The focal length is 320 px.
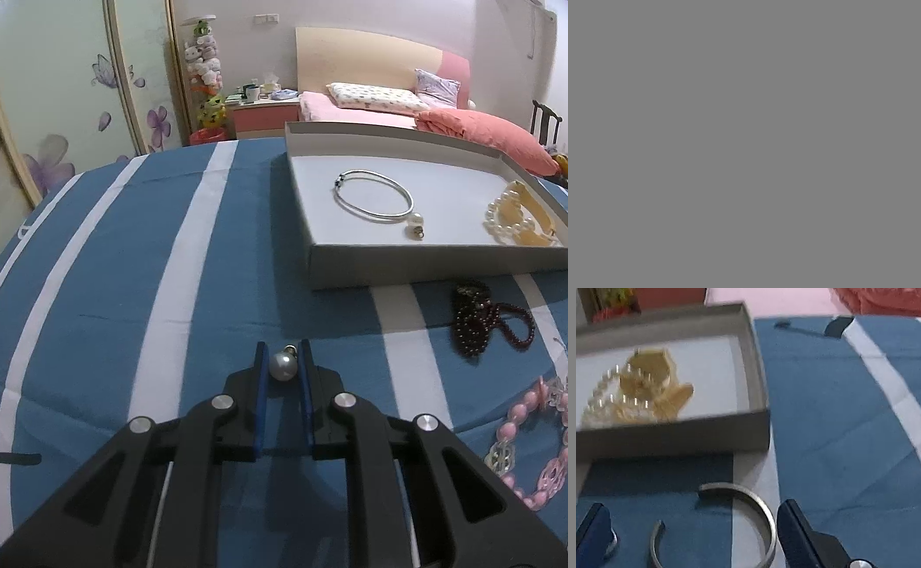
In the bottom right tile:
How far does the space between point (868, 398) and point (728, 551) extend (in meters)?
0.168

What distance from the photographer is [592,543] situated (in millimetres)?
84

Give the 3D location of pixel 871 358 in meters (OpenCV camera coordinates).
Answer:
(0.126, -0.069, 0.298)

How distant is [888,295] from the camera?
3.070 ft

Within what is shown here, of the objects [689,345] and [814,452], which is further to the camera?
[689,345]

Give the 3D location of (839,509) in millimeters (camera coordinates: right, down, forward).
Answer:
(53, 46, 172)

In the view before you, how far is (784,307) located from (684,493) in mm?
1142

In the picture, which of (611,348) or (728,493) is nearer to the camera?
(728,493)

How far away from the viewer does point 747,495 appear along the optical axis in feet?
0.590

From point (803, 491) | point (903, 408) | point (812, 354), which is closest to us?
point (803, 491)

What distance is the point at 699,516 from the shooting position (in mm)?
174

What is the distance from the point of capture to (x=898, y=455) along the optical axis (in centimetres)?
20.0

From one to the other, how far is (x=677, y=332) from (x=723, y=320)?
0.055 metres

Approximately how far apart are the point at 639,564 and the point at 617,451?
0.081 metres

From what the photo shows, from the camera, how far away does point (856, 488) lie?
0.182m

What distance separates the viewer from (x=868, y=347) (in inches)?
12.39

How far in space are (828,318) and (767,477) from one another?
26.2cm

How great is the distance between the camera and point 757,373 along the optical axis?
0.254m

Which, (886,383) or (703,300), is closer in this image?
(886,383)

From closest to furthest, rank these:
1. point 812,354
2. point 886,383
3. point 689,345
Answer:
point 886,383, point 812,354, point 689,345

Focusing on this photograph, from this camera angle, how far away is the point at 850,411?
9.33 inches

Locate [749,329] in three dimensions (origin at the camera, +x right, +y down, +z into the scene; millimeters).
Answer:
(3, -97, 306)

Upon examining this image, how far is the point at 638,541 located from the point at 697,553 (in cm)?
3.4
